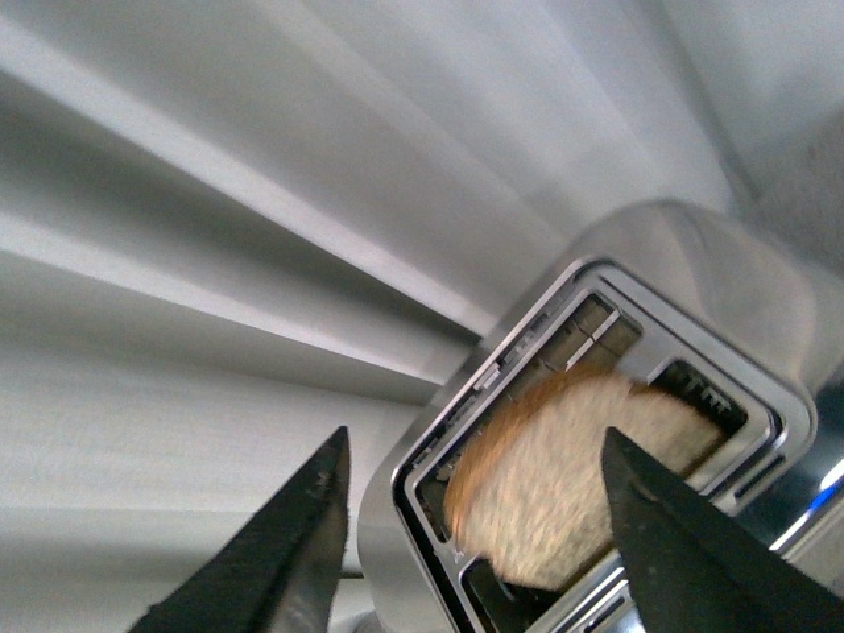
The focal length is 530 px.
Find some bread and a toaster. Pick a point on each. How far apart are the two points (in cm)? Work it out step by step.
Bread: pixel (525, 508), depth ~ 20.9 cm
Toaster: pixel (669, 296), depth ~ 21.8 cm
Offset in the image plane ~ 10.5 cm
Depth offset = 21.8 - 20.9 = 0.9 cm
Straight-line distance = sqrt(offset in the image plane**2 + depth offset**2) = sqrt(10.5**2 + 0.9**2) = 10.5 cm
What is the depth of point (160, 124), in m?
0.211
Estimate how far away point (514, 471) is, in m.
0.215
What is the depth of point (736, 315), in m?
0.197
